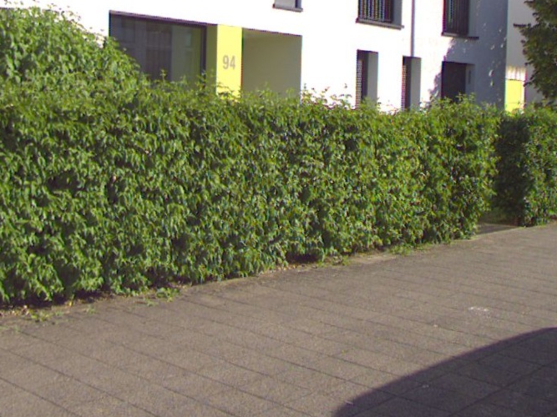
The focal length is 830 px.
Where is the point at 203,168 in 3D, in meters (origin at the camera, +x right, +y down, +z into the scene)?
(-0.60, -0.30, 6.58)

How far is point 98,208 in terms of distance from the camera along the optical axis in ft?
19.0

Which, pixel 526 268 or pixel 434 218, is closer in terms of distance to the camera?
pixel 526 268

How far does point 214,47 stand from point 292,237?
477 centimetres

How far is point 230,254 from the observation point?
23.2ft

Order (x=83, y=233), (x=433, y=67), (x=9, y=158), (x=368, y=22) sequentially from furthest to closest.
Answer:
(x=433, y=67), (x=368, y=22), (x=83, y=233), (x=9, y=158)

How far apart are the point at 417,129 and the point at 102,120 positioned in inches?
175

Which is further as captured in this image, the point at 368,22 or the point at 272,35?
the point at 368,22

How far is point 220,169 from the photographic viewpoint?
6.69 metres

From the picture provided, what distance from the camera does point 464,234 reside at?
10205mm

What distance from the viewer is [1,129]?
5.12 meters

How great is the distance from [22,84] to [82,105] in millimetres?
439

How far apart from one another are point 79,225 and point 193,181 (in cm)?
118

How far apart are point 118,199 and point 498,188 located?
18.4ft

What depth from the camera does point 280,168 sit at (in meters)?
7.47

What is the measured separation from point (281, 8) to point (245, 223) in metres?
6.65

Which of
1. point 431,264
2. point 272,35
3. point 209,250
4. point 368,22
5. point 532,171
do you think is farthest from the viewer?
point 368,22

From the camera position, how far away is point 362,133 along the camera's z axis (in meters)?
8.22

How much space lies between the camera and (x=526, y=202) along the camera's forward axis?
11875 mm

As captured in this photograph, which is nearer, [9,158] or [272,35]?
[9,158]

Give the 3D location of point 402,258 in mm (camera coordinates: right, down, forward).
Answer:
(1129, 447, 8283)

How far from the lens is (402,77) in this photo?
15.9 metres

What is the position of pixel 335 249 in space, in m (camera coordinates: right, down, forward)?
(0.52, 0.37, 8.38)
